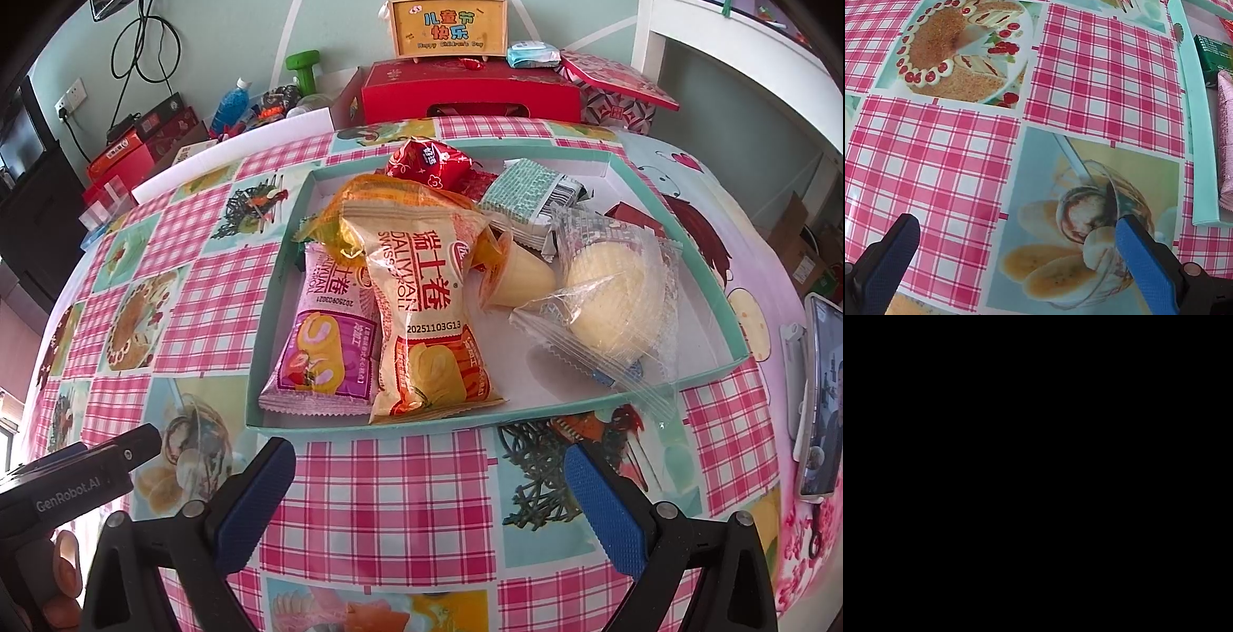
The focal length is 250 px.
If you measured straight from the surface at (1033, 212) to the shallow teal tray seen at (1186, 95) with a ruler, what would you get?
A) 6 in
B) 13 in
A) 6 in
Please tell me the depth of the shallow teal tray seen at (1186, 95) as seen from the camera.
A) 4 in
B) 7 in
B) 7 in
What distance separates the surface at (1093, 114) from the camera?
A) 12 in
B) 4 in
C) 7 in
C) 7 in
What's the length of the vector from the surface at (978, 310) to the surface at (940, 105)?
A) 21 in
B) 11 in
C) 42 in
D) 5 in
D) 5 in
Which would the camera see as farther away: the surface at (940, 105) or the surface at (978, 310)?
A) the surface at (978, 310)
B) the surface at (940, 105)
B) the surface at (940, 105)
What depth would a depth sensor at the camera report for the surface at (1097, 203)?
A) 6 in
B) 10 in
A) 6 in
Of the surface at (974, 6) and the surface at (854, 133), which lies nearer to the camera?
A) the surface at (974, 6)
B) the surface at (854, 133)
B) the surface at (854, 133)
